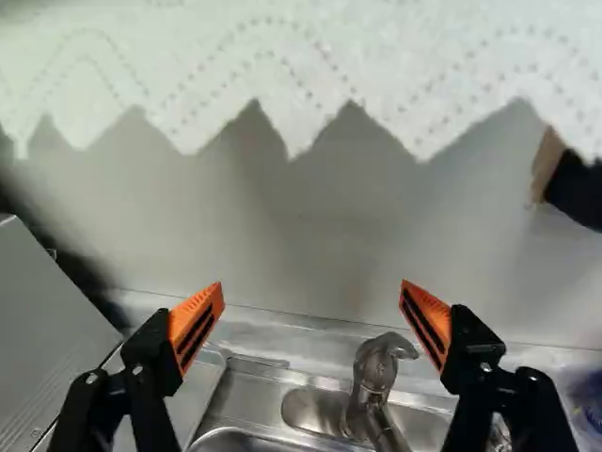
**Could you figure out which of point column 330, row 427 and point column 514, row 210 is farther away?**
point column 330, row 427

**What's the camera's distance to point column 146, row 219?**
about 13.4 inches

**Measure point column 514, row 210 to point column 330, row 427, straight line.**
about 15.1 inches

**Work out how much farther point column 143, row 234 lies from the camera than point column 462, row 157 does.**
about 5.9 inches

